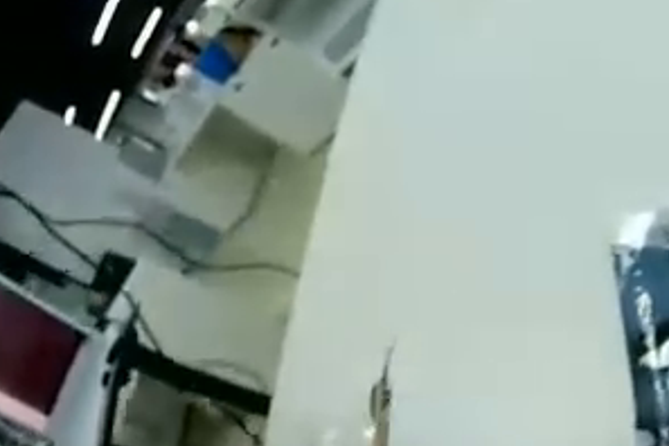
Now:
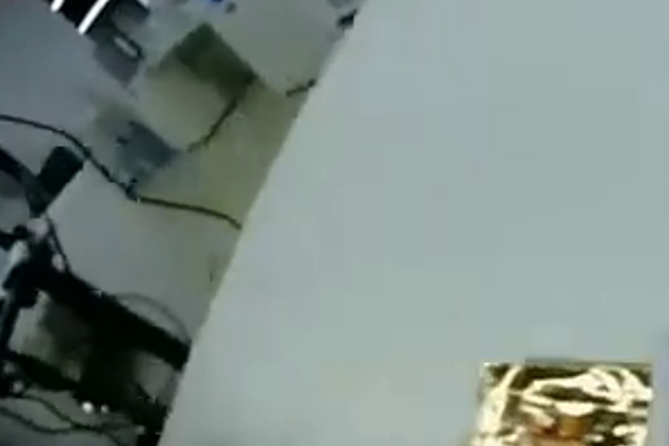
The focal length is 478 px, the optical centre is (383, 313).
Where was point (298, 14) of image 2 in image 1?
[302, 77]
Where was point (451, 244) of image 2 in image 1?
[452, 237]
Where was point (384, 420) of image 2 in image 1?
[426, 373]
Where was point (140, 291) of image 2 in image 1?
[220, 356]
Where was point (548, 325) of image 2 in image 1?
[525, 272]
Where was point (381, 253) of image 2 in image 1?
[405, 259]
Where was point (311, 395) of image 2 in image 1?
[374, 374]
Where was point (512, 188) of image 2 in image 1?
[487, 183]
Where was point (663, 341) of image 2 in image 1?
[604, 257]
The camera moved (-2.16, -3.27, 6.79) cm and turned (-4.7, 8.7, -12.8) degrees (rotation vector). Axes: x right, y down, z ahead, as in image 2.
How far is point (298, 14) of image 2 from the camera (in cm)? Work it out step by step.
In image 1: (302, 77)
Lens distortion: too large to triangulate
Depth by eye ~ 201.2 cm
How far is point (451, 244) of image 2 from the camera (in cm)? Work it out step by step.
In image 1: (452, 237)
Lens distortion: small
With the camera's turn undone = (452, 237) rotated by (4.7, -8.7, 12.8) degrees = (399, 207)
Shift in x = 399 - 451 = -52 px
Pixels from centre = 399 - 383 = 16 px
Depth = (focal length * move right - pixels from centre * move ahead) / shift = (478 * (-2.16) - 16 * 6.79) / (-52) = (-1032.48 - 108.64) / (-52) = -1141.12 / (-52) = 21.9 cm
